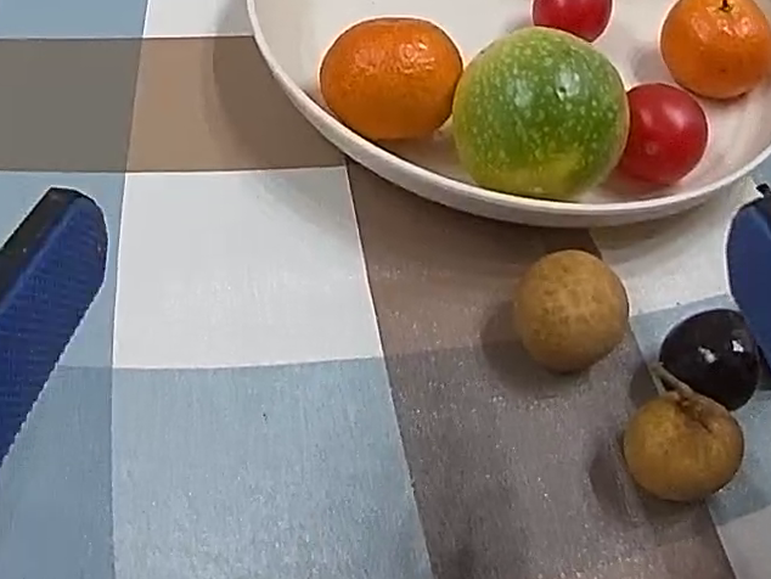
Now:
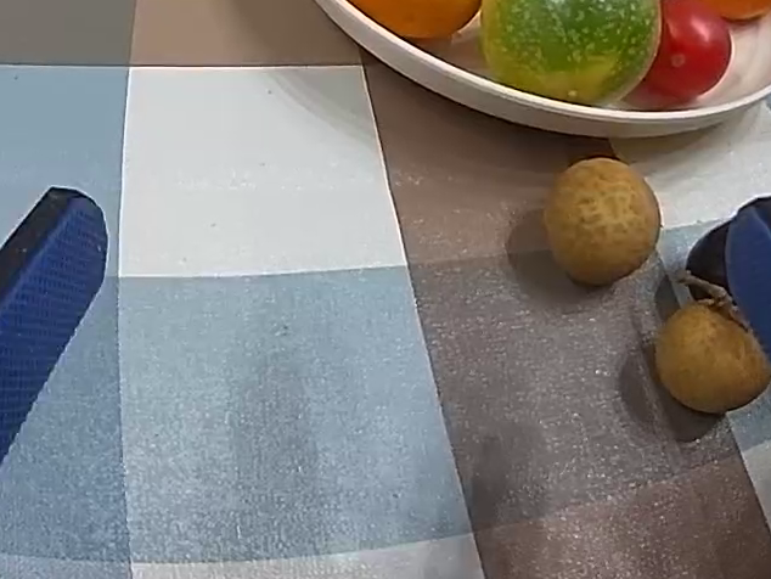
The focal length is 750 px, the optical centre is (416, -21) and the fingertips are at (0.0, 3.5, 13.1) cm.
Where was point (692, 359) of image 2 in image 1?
[655, 458]
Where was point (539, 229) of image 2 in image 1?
[509, 320]
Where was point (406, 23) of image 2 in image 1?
[382, 127]
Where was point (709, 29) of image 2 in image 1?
[684, 114]
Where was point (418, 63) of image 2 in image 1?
[391, 167]
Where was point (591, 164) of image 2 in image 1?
[558, 257]
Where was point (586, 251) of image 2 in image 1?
[552, 340]
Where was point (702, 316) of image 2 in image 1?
[665, 416]
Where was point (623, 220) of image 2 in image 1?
[585, 311]
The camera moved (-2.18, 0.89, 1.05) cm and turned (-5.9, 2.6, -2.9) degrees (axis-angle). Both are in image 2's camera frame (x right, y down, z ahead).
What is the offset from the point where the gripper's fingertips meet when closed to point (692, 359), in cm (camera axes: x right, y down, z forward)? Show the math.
In image 1: (655, 458)
Lens distortion: significant, but it mostly cancels in the depth
With the camera's turn undone = (655, 458) rotated by (5.9, -2.6, 2.9) degrees = (585, 360)
Disparity in x = 585 − 692 = -107 px
Pixels from centre = 585 − 416 = 169 px
Depth = (focal length × move right − pixels from centre × move ahead) ÷ disparity = (750 × (-2.18) − 169 × 1.05) ÷ (-107) = (-1635 − 177.45) ÷ (-107) = -1812.45 ÷ (-107) = 16.9 cm
Right of the camera ≈ 7.3 cm
Down from the camera ≈ 9.9 cm
From the fingertips = (right, down, depth) − fingertips = (7.3, 9.9, 16.9) − (0.0, 3.5, 13.1) = (7.3, 6.4, 3.8) cm
Would the fingertips close on that exact spot? no
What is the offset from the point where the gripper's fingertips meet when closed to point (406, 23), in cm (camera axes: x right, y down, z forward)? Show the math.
In image 1: (382, 127)
Lens distortion: small
With the camera's turn undone = (382, 127) rotated by (5.9, -2.6, 2.9) degrees = (343, 46)
Disparity in x = 343 − 406 = -63 px
Pixels from centre = 343 − 416 = -73 px
Depth = (focal length × move right − pixels from centre × move ahead) ÷ disparity = (750 × (-2.18) − (-73) × 1.05) ÷ (-63) = (-1635 − (-76.65)) ÷ (-63) = -1558.35 ÷ (-63) = 24.7 cm
Right of the camera = (x − centre x) × depth ÷ focal length = (406 − 416) × 24.7 ÷ 750 = -0.3 cm
Down from the camera = (y − centre y) × depth ÷ focal length = (23 − (-21)) × 24.7 ÷ 750 = 1.4 cm
From the fingertips = (right, down, depth) − fingertips = (-0.3, 1.4, 24.7) − (0.0, 3.5, 13.1) = (-0.3, -2.1, 11.6) cm
Would the fingertips close on that exact spot? no
